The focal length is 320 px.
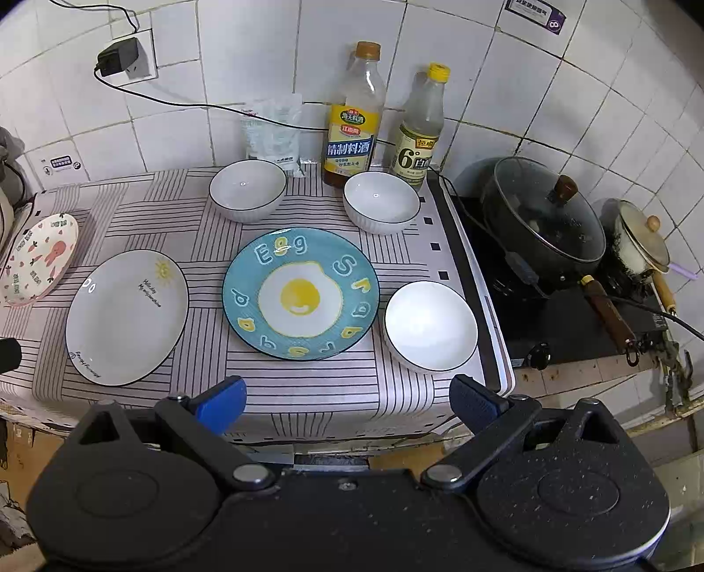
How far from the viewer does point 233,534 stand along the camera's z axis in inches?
1.60

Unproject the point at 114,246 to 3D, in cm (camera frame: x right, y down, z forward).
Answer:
(-37.0, -10.4, 41.4)

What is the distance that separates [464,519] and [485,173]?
0.697 m

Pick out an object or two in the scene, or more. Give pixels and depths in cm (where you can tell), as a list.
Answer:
- lidded black pot (544, 220)
- small pot (640, 244)
- egg plate (300, 293): 42.9 cm
- white bag (273, 132): 44.3 cm

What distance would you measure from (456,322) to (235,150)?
0.468 metres

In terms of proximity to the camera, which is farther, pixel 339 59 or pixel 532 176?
pixel 532 176

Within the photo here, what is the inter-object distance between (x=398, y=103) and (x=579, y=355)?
576mm

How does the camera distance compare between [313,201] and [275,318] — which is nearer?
[275,318]

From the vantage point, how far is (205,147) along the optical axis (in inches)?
18.91

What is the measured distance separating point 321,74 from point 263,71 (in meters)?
0.090

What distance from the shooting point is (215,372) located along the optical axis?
1.167 feet

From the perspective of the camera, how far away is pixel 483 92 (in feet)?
1.426

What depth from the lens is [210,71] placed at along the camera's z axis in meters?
0.359

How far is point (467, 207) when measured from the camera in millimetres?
618

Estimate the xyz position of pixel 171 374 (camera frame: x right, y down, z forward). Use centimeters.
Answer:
(-20.7, 7.5, 34.2)

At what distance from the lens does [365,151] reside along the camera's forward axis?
486 millimetres

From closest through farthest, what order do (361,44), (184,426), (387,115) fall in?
(184,426) → (361,44) → (387,115)

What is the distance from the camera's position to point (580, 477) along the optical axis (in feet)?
0.154
